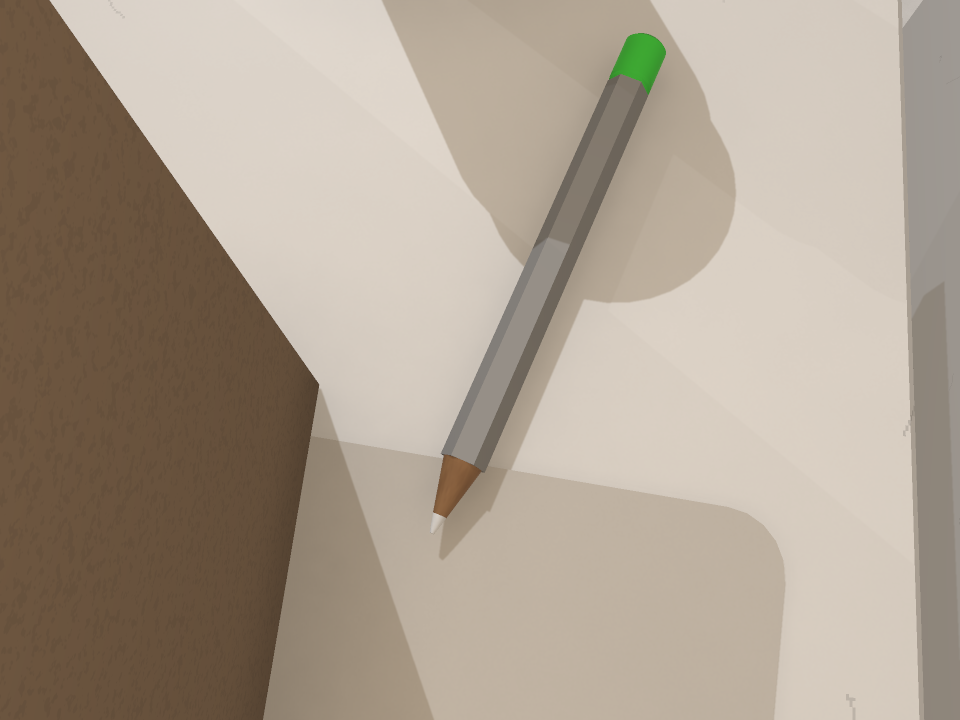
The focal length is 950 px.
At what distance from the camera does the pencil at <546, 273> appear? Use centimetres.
22.3 cm

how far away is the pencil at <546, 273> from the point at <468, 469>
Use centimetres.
5.0 cm

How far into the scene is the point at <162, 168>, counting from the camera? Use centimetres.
11.4 cm

